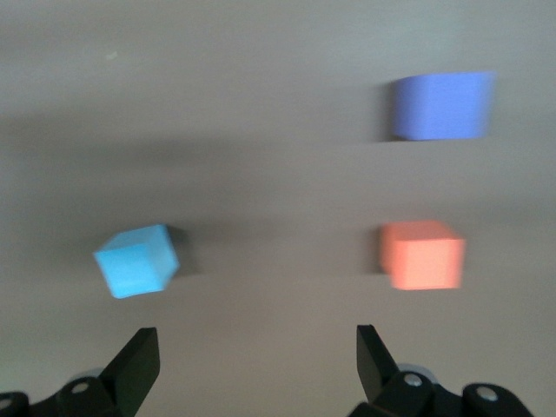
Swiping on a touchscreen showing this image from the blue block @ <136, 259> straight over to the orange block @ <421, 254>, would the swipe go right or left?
right
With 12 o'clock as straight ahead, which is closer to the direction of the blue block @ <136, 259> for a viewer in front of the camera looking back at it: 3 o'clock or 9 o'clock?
3 o'clock
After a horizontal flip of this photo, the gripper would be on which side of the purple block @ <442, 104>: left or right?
right
